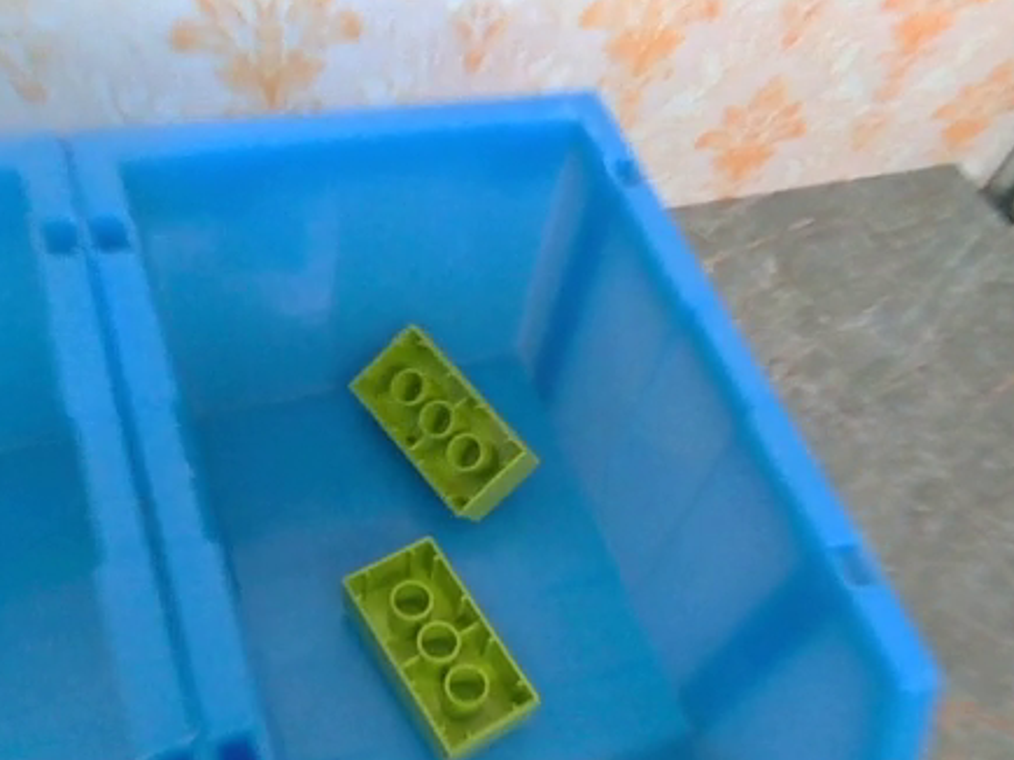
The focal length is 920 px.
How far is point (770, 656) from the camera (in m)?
0.248
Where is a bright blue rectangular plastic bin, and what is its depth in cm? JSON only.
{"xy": [709, 632], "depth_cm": 27.4}
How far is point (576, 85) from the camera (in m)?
0.357
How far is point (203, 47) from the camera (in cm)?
28.7
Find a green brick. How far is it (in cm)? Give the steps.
Location: (413, 392)
Endpoints: (379, 355), (505, 496)
Apparent span = sqrt((505 - 379)^2 + (496 - 355)^2) = 189 px
Actual span: about 6.8 cm
Depth = focal length * actual span / apparent span = 920 * 6.8 / 189 = 33.1 cm
